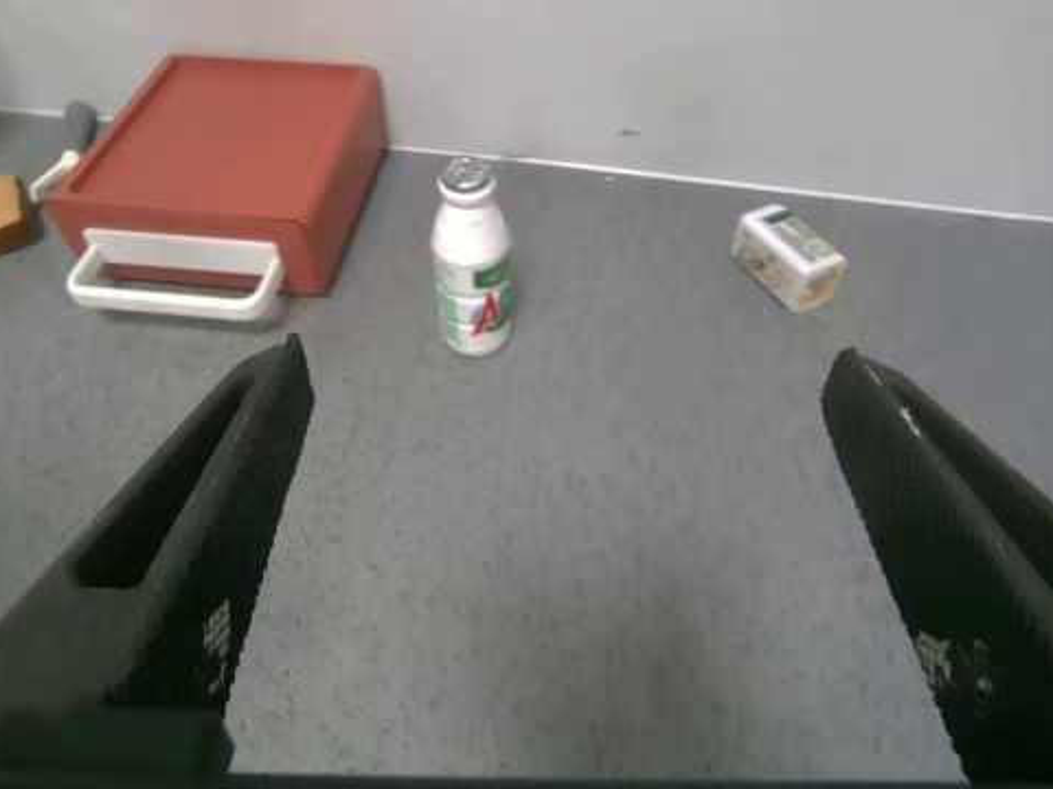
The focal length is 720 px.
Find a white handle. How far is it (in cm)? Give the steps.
Location: (194, 253)
Edge pixels: (72, 267), (280, 283)
Span in pixels = sqrt((280 - 72)^2 + (283 - 267)^2) = 209 px
True span: about 15.6 cm
Depth = focal length * true span / span in pixels = 720 * 15.6 / 209 = 53.7 cm
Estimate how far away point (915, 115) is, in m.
0.577
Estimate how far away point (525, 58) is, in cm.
59.7
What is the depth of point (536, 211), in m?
0.625
